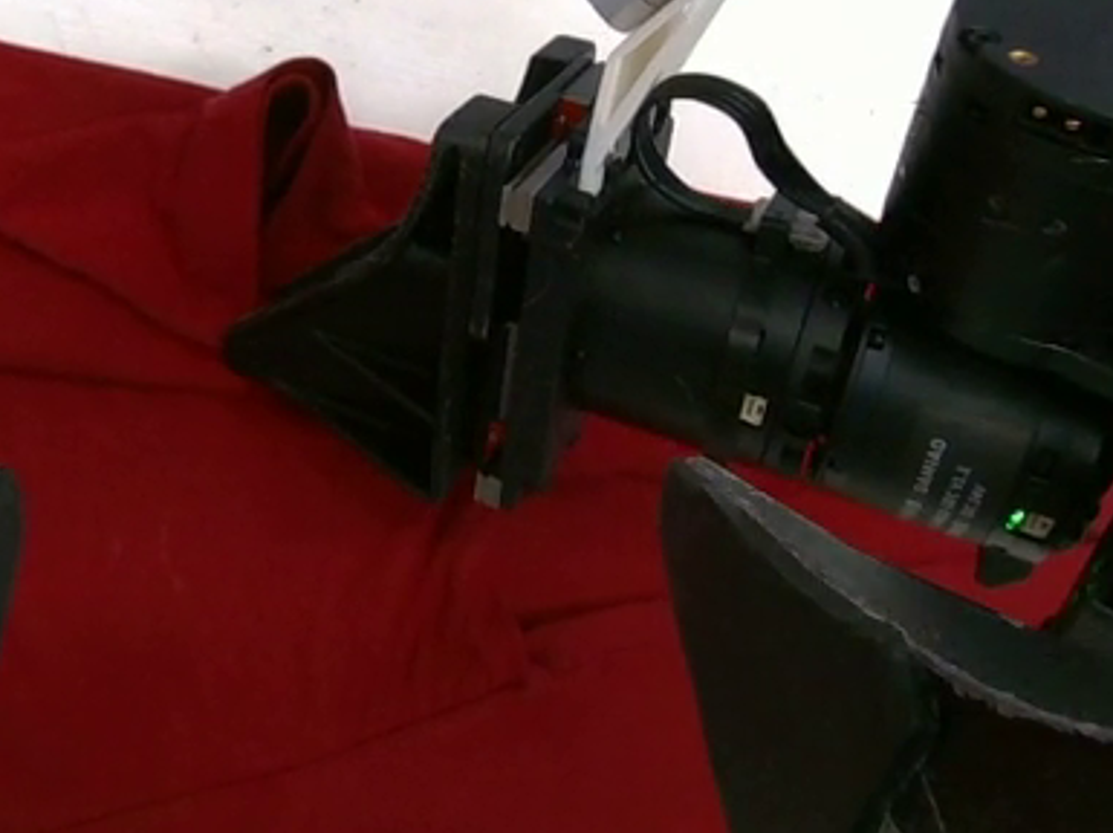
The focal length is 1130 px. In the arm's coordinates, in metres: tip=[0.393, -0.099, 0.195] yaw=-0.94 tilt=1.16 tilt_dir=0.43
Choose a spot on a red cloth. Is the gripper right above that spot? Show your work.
Red cloth: pixel (316, 724)
Going straight down, the gripper lands at: (79, 541)
Offset right in the picture ≈ 0.071 m
Offset up in the picture ≈ -0.049 m
Picture right, in the arm's axes = (cos(yaw), sin(yaw)) = (cos(-0.94), sin(-0.94)) = (0.590, -0.808)
Picture up, in the arm's axes = (-sin(yaw), cos(yaw)) = (0.808, 0.590)
Move = offset right × picture right + offset up × picture up = 0.071 × (0.590, -0.808) + (-0.049) × (0.808, 0.590) = (0.002, -0.086) m
Target = tip + move = (0.393, -0.099) + (0.002, -0.086) = (0.395, -0.185) m
Length of the move = √(0.002² + (-0.086)²) = 0.086 m
Lined up (within 0.02 m)? 0.086 ≥ 0.02, so no
